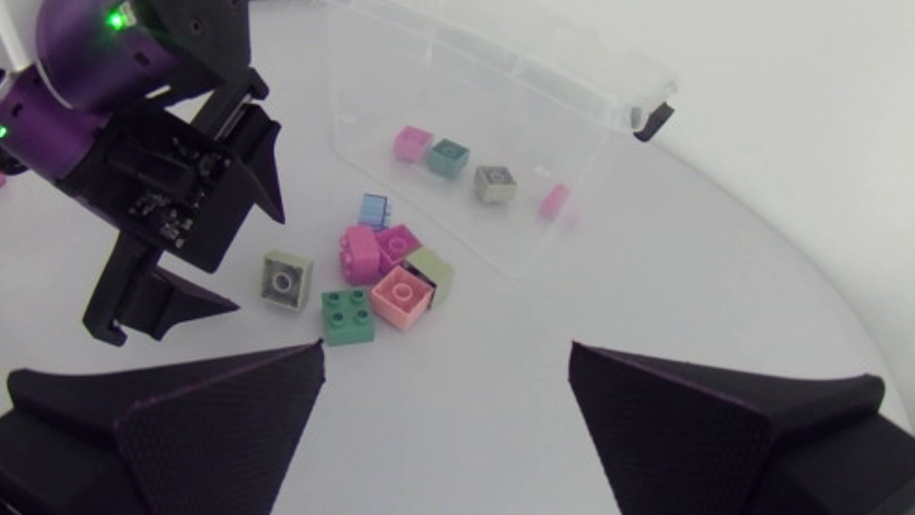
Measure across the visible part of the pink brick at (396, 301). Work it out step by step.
Real size ≈ 3.7 cm
Opposite edges: (383, 317), (418, 278)
Size in pixels = √((418 - 383)² + (317 - 278)²) = 52 px
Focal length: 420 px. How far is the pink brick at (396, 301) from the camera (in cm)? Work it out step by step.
Distance from the camera = focal length · real size / size in pixels = 420 · 3.7 / 52 = 29.9 cm
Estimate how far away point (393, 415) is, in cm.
24.2
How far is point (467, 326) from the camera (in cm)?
30.1
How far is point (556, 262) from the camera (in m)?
0.367
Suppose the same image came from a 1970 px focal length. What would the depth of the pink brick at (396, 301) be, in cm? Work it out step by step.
Distance from the camera = focal length · real size / size in pixels = 1970 · 3.7 / 52 = 140.2 cm
